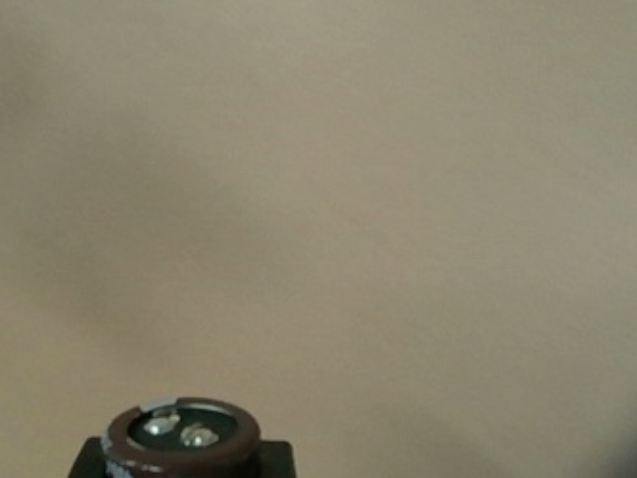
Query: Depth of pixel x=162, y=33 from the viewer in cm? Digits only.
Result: 28.1
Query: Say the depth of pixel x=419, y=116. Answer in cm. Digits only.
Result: 27.1
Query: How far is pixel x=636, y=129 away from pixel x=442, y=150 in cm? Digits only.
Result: 6.3
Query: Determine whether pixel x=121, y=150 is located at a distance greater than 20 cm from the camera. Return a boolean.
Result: true
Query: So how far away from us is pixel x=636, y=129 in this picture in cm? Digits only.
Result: 26.1
